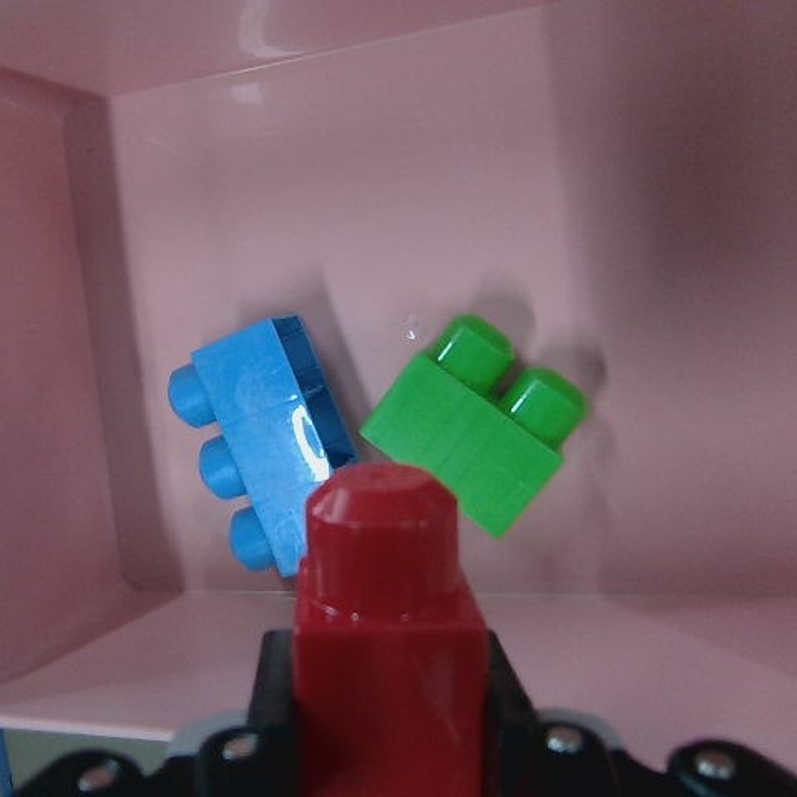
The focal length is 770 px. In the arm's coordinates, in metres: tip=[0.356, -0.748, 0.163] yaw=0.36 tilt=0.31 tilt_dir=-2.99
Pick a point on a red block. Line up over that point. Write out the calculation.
Red block: at (391, 638)
Where the gripper would land: (378, 676)
Gap right in the picture ≈ 0.012 m
Gap up in the picture ≈ 0.023 m
Picture right, in the arm's axes = (cos(yaw), sin(yaw)) = (cos(0.36), sin(0.36)) = (0.936, 0.352)
Picture up, in the arm's axes = (-sin(yaw), cos(yaw)) = (-0.352, 0.936)
Move = gap right * picture right + gap up * picture up = 0.012 * (0.936, 0.352) + 0.023 * (-0.352, 0.936) = (0.003, 0.026) m
Goal = tip + move = (0.356, -0.748) + (0.003, 0.026) = (0.359, -0.722) m
Length of the move = sqrt(0.003^2 + 0.026^2) = 0.026 m
Lined up before moving (within 0.02 m)? 0.026 >= 0.02, so no
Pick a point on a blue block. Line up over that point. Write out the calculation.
Blue block: at (254, 382)
Where the gripper would land: (378, 676)
Gap right in the picture ≈ -0.077 m
Gap up in the picture ≈ 0.058 m
Picture right, in the arm's axes = (cos(yaw), sin(yaw)) = (cos(0.36), sin(0.36)) = (0.936, 0.352)
Picture up, in the arm's axes = (-sin(yaw), cos(yaw)) = (-0.352, 0.936)
Move = gap right * picture right + gap up * picture up = -0.077 * (0.936, 0.352) + 0.058 * (-0.352, 0.936) = (-0.092, 0.027) m
Goal = tip + move = (0.356, -0.748) + (-0.092, 0.027) = (0.264, -0.721) m
Length of the move = sqrt((-0.092)^2 + 0.027^2) = 0.096 m
Lined up before moving (within 0.02 m)? 0.096 >= 0.02, so no
